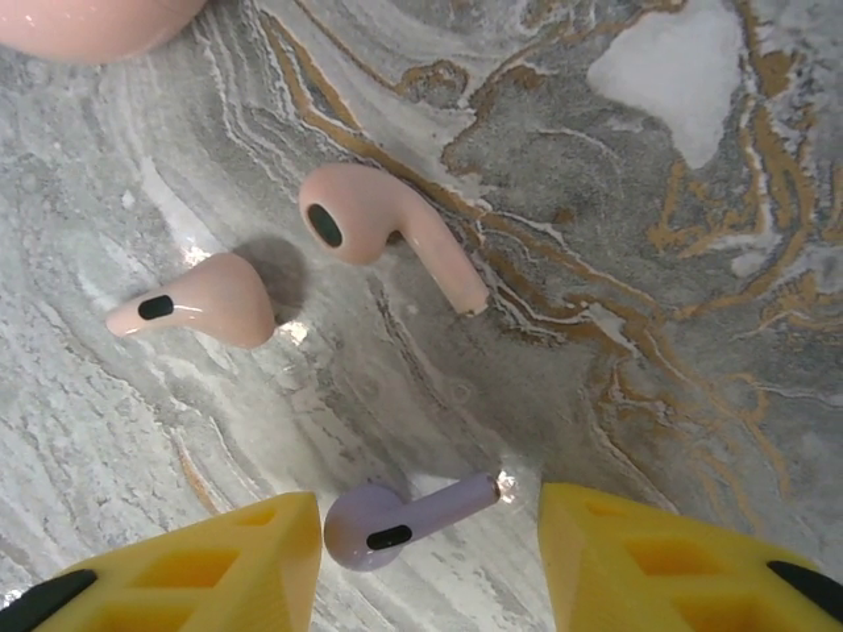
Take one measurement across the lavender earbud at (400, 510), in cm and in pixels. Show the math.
True size ≈ 2.9 cm
Edge pixels: (327, 548), (474, 474)
Apparent size = √((474 - 327)² + (548 - 474)²) = 165 px
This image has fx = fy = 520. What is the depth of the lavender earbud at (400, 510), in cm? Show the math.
Distance from the camera = focal length × true size / apparent size = 520 × 2.9 / 165 = 9.1 cm
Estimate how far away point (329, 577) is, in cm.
10.8
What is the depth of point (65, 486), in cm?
11.2
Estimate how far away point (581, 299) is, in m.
0.082
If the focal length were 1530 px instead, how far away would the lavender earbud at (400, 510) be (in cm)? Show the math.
Distance from the camera = focal length × true size / apparent size = 1530 × 2.9 / 165 = 26.9 cm
